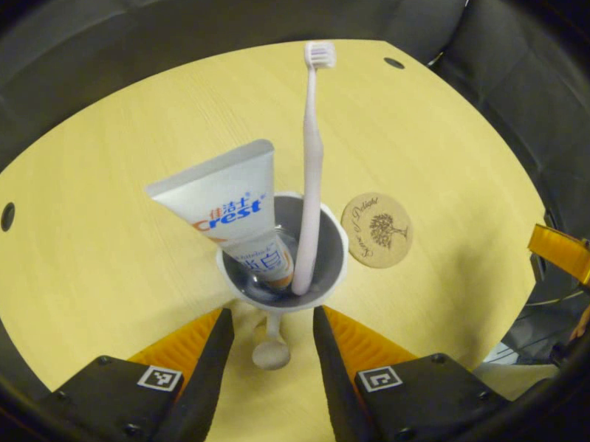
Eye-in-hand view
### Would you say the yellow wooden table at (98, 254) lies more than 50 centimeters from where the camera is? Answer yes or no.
no

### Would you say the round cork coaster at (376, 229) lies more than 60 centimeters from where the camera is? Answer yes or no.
no

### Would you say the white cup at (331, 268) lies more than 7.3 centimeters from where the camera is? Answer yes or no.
yes

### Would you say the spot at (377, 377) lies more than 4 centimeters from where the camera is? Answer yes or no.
yes

